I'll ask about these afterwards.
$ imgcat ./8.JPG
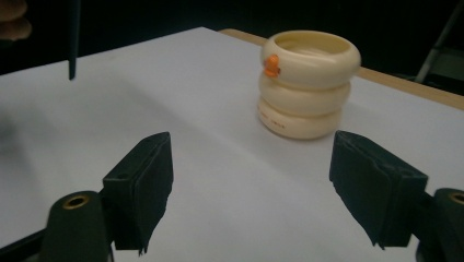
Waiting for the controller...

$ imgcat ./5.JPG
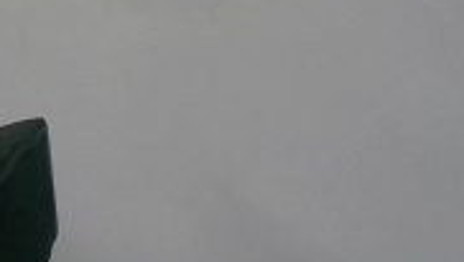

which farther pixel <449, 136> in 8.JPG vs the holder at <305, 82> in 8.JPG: pixel <449, 136> in 8.JPG
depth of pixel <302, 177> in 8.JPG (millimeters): 237
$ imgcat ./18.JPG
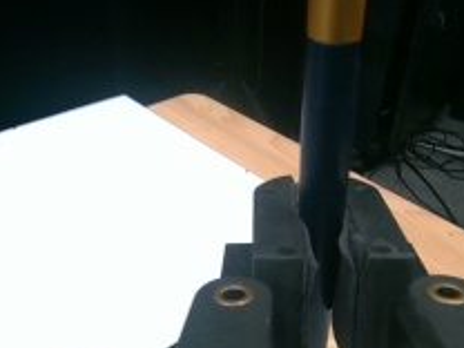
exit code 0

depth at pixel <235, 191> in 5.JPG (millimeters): 201
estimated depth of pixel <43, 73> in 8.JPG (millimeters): 415
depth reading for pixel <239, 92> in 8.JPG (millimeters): 368
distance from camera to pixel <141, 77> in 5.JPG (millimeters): 225
